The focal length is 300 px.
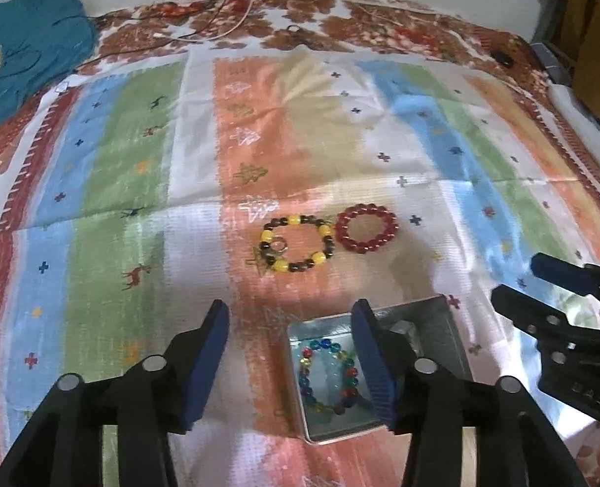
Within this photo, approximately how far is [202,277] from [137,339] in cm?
8.9

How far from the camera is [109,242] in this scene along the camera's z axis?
0.29 metres

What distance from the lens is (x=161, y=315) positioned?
257 mm

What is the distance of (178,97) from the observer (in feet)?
1.43

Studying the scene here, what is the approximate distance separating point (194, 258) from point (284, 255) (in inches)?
3.67

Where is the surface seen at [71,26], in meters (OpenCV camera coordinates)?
(-0.606, -0.574, 0.470)

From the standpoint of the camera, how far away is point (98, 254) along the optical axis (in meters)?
0.28

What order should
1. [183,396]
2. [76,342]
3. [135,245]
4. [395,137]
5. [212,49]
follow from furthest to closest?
1. [212,49]
2. [395,137]
3. [135,245]
4. [76,342]
5. [183,396]

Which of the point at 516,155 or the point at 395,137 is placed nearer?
the point at 395,137

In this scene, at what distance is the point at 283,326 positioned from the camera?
0.28 metres

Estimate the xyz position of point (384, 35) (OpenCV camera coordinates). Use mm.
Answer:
(243, -579, 681)

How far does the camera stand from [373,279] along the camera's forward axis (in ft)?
1.03

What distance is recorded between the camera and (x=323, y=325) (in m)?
0.23

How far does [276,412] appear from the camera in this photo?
0.23 m

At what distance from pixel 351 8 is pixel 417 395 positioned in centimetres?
96.9

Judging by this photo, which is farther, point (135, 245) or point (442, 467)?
point (135, 245)

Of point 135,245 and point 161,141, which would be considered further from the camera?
point 161,141

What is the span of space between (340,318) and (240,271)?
0.12 metres

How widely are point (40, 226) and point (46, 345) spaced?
0.16 meters

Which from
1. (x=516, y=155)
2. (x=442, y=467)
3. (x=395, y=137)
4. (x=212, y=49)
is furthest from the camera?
(x=212, y=49)

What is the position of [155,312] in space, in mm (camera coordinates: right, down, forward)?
(-136, 66, 258)

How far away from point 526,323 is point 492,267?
0.804 ft

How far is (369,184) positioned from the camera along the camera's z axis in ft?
1.21
